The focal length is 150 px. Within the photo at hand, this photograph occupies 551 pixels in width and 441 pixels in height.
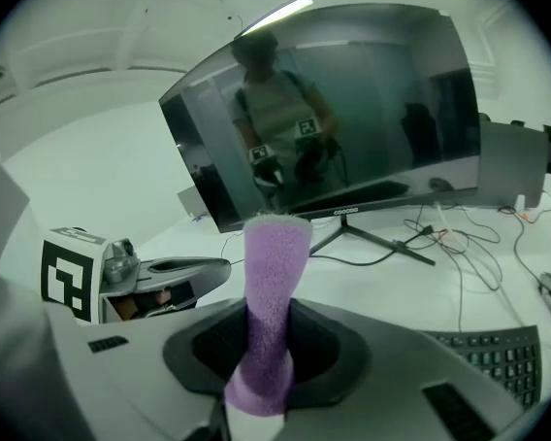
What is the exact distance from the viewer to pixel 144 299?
3.57 inches

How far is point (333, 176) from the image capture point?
9.45 inches

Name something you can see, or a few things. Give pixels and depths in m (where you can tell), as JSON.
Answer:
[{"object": "keyboard", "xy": [502, 356]}, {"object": "purple cloth", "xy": [270, 308], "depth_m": 0.087}]

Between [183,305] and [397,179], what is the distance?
34.8 cm

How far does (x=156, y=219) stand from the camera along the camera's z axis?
1186 millimetres

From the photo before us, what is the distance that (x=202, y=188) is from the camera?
0.319 m

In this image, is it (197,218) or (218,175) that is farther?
(197,218)

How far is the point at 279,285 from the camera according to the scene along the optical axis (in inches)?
3.68

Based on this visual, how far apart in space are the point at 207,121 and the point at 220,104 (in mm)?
44

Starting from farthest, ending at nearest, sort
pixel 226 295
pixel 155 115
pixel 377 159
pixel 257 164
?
pixel 155 115 → pixel 226 295 → pixel 257 164 → pixel 377 159

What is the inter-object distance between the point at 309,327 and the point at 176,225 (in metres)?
1.432

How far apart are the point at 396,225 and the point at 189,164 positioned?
528mm

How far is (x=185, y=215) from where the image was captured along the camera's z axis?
1343 millimetres

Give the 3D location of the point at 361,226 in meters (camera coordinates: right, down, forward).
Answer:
(0.236, 0.016, 0.372)

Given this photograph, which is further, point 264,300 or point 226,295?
point 226,295

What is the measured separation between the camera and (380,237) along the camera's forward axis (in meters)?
0.310

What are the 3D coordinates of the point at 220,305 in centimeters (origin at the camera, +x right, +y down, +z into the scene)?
(-3.6, 5.6, 8.4)

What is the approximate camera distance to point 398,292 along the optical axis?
0.185 meters
